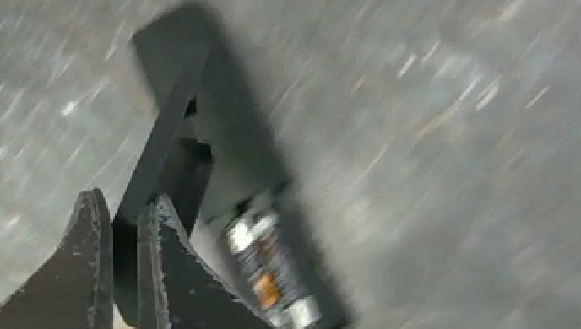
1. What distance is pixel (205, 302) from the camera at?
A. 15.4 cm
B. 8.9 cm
B
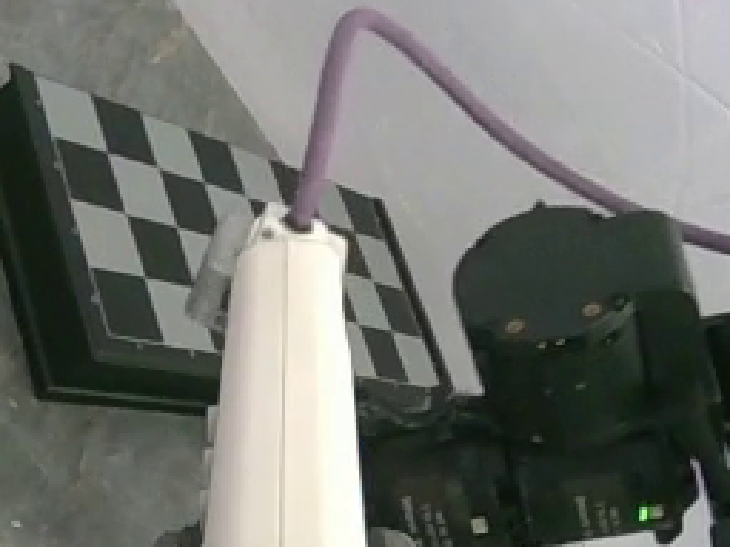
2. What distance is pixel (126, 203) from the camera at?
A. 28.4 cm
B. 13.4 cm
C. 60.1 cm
C
